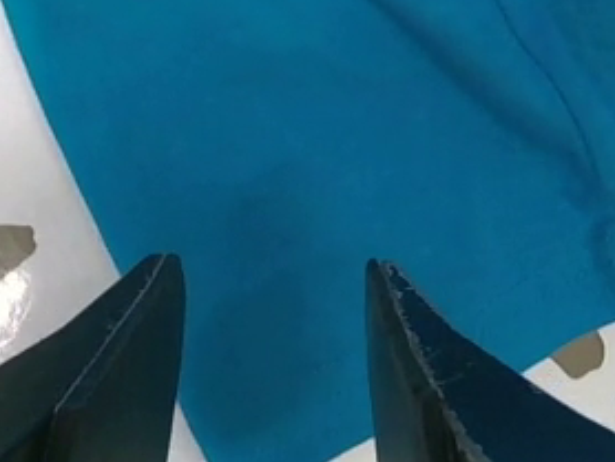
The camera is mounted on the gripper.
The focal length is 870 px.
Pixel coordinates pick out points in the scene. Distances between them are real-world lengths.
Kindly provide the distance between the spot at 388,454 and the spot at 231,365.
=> 3.9in
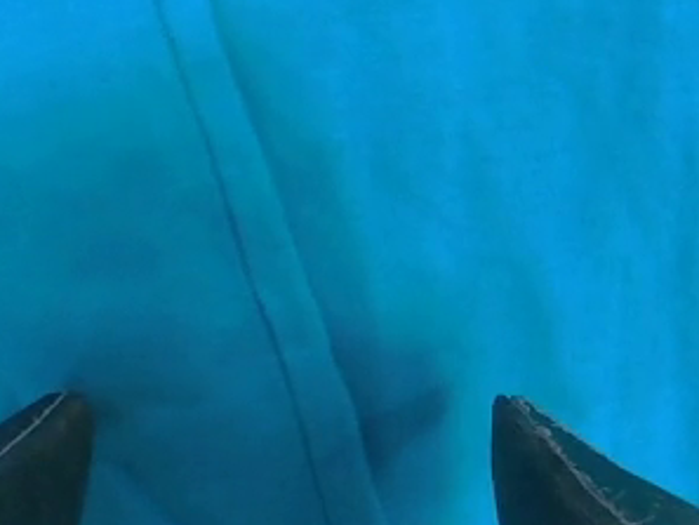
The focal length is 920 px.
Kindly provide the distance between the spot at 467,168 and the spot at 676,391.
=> 2.6in
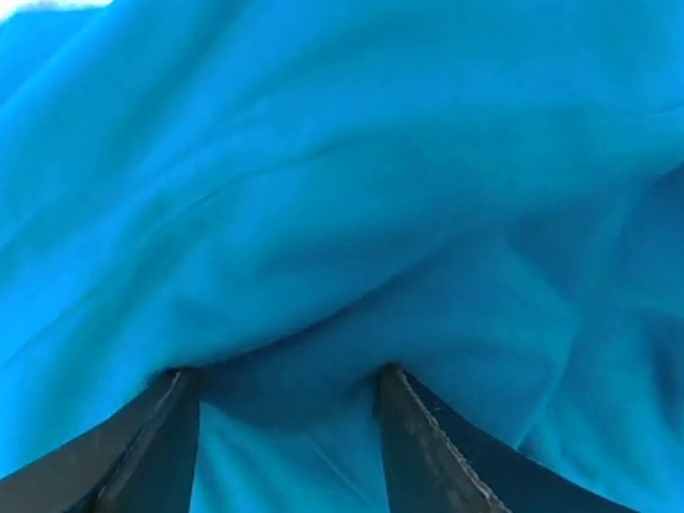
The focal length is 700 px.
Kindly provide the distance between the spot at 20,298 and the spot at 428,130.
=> 3.3in
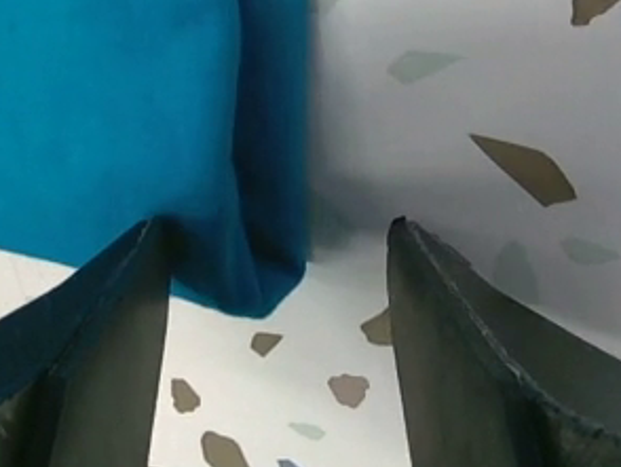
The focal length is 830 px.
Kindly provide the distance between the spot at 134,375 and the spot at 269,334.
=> 2.7in
